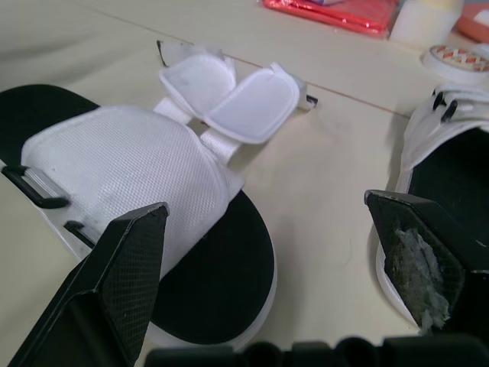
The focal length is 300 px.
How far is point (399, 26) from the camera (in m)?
0.449
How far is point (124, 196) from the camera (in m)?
0.140
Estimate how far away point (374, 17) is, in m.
0.477
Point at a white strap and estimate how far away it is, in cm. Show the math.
Position in the image: (221, 144)
Endpoints: (204, 132), (233, 154)
Size in pixels = √((233 - 204)² + (154 - 132)²) = 36 px
Real size ≈ 2.3 cm
Depth = focal length · real size / size in pixels = 300 · 2.3 / 36 = 19.2 cm
